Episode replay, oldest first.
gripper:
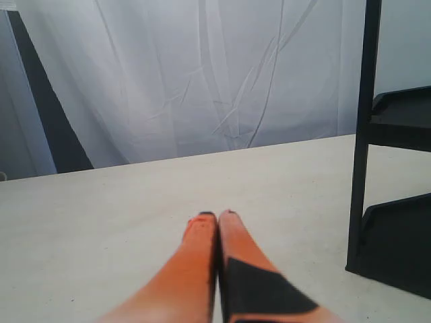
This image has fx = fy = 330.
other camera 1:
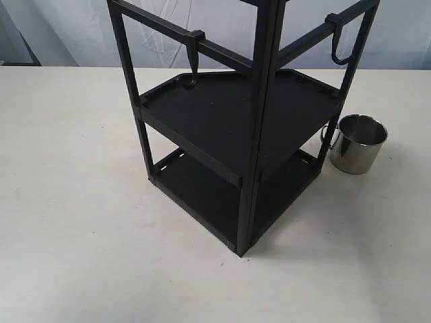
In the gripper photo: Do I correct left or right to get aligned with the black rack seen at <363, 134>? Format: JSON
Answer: {"value": "right"}
